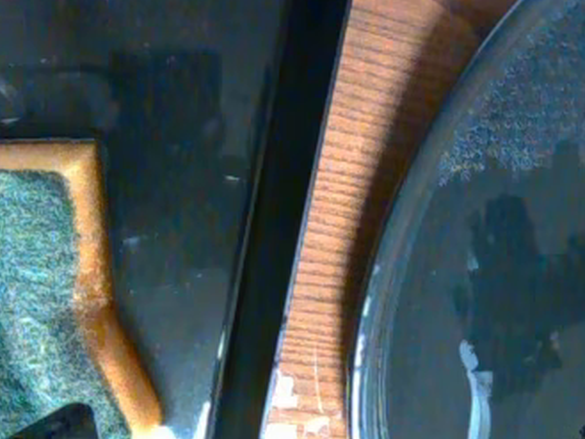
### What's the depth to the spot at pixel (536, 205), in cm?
around 20.0 cm

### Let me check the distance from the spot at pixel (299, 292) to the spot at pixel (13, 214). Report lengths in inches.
around 3.5 in

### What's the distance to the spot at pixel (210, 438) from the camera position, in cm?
around 20.0 cm

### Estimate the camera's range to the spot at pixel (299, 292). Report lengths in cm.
around 19.3 cm

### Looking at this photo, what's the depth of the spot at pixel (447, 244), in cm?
around 19.6 cm

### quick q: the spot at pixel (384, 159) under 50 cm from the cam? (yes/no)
yes

